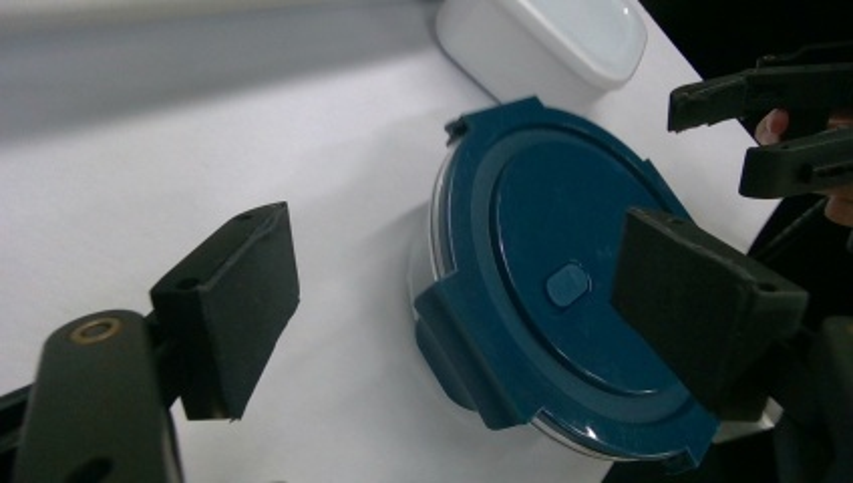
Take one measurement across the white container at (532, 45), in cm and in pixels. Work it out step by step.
Actual span ≈ 12.9 cm
Edges: (445, 50), (642, 50)
Span in pixels = 642 − 445 = 197 px
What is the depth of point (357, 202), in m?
0.213
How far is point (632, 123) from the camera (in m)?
0.375
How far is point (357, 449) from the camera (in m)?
0.166
